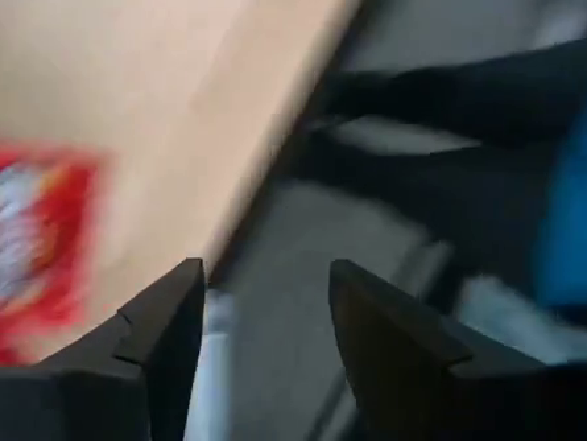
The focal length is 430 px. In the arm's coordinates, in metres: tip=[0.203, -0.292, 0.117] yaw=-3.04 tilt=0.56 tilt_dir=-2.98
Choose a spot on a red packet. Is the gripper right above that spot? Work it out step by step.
Red packet: pixel (5, 194)
Where the gripper would land: (118, 179)
Error right in the picture ≈ -0.050 m
Error up in the picture ≈ 0.000 m
Picture right, in the arm's axes = (cos(yaw), sin(yaw)) = (cos(-3.04), sin(-3.04)) = (-0.995, -0.101)
Picture up, in the arm's axes = (-sin(yaw), cos(yaw)) = (0.101, -0.995)
Move = error right × picture right + error up × picture up = -0.050 × (-0.995, -0.101) + 0.000 × (0.101, -0.995) = (0.050, 0.005) m
New position = tip + move = (0.203, -0.292) + (0.050, 0.005) = (0.253, -0.287) m
Distance to move = √(0.050² + 0.005²) = 0.050 m
Lined up (within 0.02 m)? 0.050 ≥ 0.02, so no
